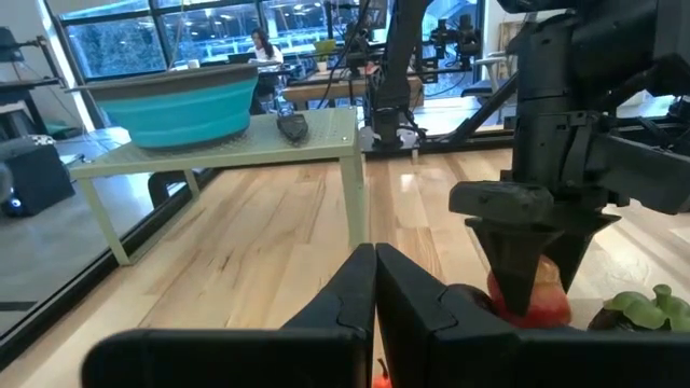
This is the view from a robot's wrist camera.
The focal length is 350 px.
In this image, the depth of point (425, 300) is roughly 6.9cm.
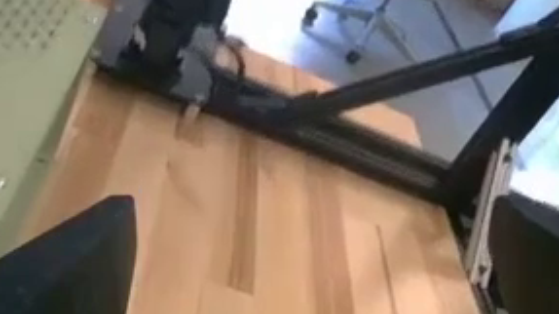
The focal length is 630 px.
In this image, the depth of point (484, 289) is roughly 63.4cm.
